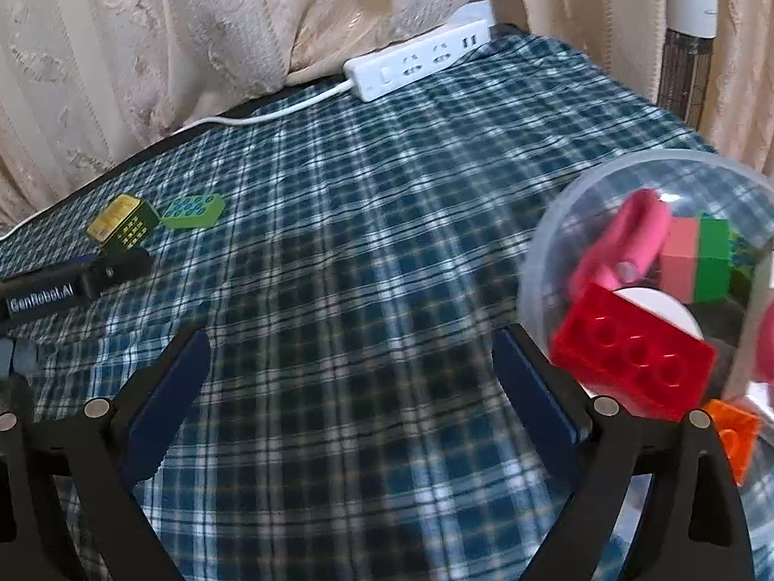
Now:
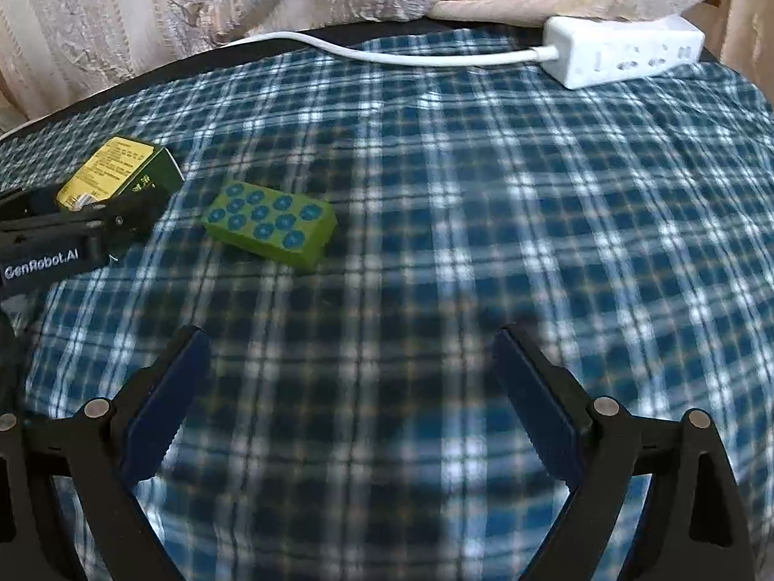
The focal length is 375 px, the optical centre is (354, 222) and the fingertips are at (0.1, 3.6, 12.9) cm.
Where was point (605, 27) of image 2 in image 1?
[386, 52]
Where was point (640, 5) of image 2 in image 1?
[397, 29]
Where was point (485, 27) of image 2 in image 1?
[323, 81]
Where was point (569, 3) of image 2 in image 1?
[356, 47]
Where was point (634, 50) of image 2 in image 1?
[412, 58]
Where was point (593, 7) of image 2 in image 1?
[369, 44]
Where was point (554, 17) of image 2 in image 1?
[347, 61]
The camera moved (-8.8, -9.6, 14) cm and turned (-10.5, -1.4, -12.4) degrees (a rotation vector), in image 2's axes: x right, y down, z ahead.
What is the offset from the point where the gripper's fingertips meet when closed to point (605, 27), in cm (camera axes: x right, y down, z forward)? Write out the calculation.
Match in image 1: (386, 52)
Lens distortion: too large to triangulate
Depth ≈ 18.5 cm
Right of the camera ≈ 17.1 cm
Down from the camera ≈ -13.3 cm
From the fingertips = (right, down, depth) - fingertips = (17.1, -13.3, 18.5) - (0.1, 3.6, 12.9) = (17.0, -16.9, 5.6) cm
Is that point where the fingertips would close? no
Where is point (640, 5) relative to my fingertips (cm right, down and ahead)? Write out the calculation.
Match in image 1: (397, 29)
Lens distortion: too large to triangulate
Depth ≈ 15.8 cm
Right of the camera ≈ 18.7 cm
Down from the camera ≈ -14.2 cm
From the fingertips = (right, down, depth) - fingertips = (18.7, -14.2, 15.8) - (0.1, 3.6, 12.9) = (18.6, -17.8, 2.9) cm
Is that point where the fingertips would close? no
